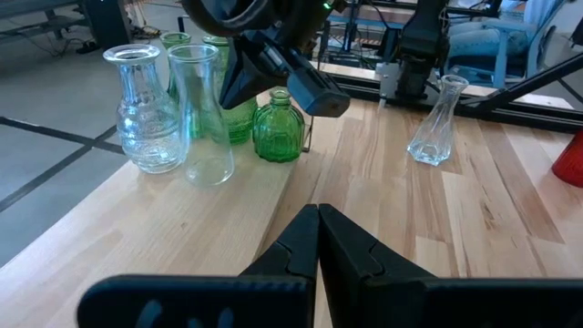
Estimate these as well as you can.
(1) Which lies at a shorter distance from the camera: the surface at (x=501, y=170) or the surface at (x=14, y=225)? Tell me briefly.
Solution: That would be the surface at (x=501, y=170).
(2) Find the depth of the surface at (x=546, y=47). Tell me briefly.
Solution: I'd estimate 182.7 cm.
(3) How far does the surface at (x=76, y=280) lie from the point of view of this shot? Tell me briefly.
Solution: About 24.1 cm from the camera.
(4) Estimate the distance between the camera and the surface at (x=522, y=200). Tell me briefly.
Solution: The camera is 41.3 cm from the surface at (x=522, y=200).
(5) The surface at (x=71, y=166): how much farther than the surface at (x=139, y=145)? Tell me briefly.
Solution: By about 140.5 cm.
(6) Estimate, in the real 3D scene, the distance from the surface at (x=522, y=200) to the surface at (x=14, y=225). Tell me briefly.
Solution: I'd say 191.4 cm.
